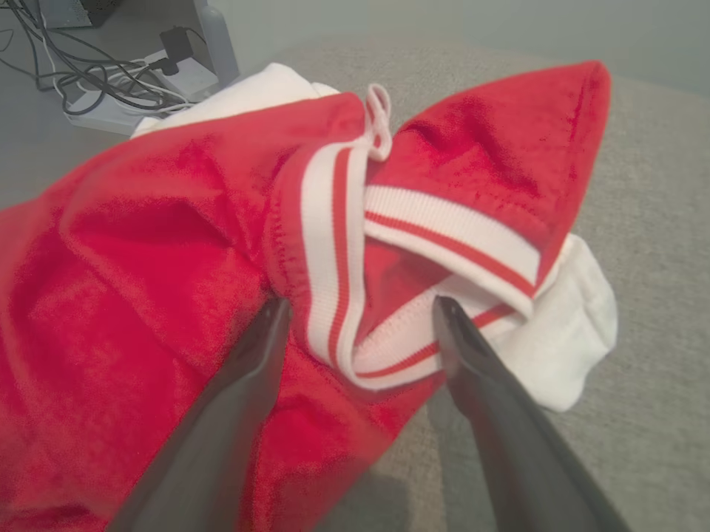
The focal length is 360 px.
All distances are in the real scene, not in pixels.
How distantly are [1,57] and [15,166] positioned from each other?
0.59 meters

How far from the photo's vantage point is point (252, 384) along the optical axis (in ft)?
0.24

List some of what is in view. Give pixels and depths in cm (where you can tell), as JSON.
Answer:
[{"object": "power strip", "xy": [100, 111], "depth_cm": 86.3}, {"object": "garment", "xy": [138, 267]}]

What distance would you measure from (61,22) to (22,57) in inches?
6.24

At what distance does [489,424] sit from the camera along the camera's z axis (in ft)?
0.22

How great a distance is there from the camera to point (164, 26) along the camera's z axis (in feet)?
3.81

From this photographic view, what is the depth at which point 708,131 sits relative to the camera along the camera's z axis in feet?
0.61

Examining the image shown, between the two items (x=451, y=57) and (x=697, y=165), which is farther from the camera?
(x=451, y=57)

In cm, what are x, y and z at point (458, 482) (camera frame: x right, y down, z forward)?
(2.9, 6.1, 9.7)

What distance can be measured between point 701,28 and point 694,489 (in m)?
0.54

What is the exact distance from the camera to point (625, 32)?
1.374 feet

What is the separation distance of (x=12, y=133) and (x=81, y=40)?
435mm

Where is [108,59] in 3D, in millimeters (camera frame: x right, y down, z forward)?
(-697, -586, 1049)

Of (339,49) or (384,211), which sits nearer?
(384,211)

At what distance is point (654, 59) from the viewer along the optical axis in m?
0.43

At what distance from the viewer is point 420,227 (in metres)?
0.10

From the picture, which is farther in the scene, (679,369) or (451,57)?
(451,57)

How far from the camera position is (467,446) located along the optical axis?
0.10 meters
